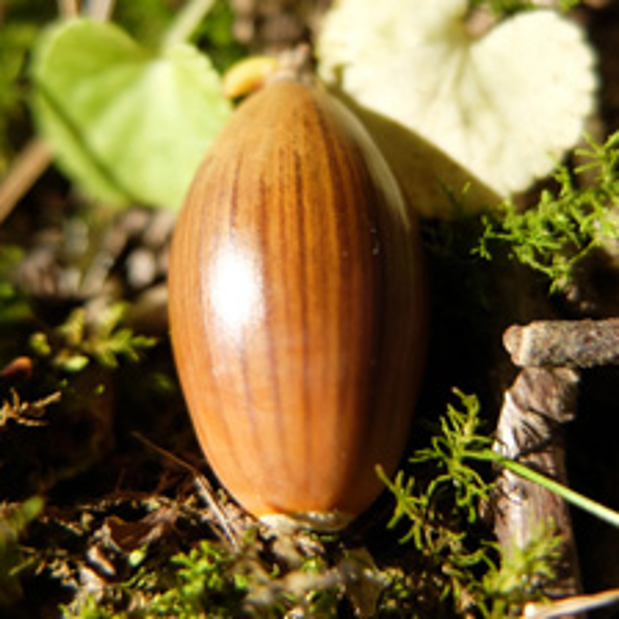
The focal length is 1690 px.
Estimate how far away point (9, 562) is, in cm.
8.2
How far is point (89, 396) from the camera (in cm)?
8.8
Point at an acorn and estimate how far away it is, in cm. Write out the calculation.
Location: (297, 308)
Opposite edges: (286, 75), (308, 523)
Size in the image = √((308 − 286)² + (523 − 75)²) = 449 px
Actual size ≈ 2.1 cm
Depth = focal length × actual size ÷ size in the image = 1690 × 2.1 ÷ 449 = 7.9 cm
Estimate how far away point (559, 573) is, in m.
0.079
